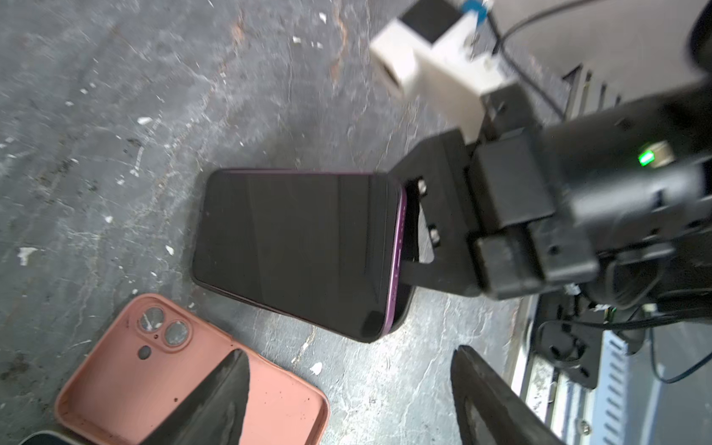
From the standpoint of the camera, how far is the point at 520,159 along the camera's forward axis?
0.092 metres

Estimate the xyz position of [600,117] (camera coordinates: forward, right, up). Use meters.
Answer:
(0.114, 0.099, 0.040)

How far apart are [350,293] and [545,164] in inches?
3.66

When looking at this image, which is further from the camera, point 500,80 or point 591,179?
point 500,80

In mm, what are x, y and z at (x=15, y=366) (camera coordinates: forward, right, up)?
(167, -198, -78)

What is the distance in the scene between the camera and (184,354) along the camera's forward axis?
0.626ft

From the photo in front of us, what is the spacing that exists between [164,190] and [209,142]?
50 mm

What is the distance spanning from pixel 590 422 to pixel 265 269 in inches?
12.85

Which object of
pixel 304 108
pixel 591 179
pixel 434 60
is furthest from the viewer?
pixel 304 108

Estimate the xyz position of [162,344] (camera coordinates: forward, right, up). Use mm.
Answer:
(189, -127, -74)

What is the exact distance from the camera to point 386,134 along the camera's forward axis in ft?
0.955

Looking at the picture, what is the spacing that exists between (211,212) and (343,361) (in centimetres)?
14.2

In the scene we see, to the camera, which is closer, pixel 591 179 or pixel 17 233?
pixel 591 179

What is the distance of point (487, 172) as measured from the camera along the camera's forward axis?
94mm

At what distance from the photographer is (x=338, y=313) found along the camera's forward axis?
0.140m

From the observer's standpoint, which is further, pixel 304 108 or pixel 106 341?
pixel 304 108

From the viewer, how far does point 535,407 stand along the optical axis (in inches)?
10.40

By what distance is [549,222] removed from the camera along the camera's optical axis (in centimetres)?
9.0

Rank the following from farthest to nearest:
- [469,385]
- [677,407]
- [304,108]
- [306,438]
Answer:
[677,407]
[304,108]
[306,438]
[469,385]

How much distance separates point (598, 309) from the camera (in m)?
0.300

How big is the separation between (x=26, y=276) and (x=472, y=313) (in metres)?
0.329

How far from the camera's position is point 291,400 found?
204 millimetres

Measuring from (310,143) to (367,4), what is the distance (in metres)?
0.200
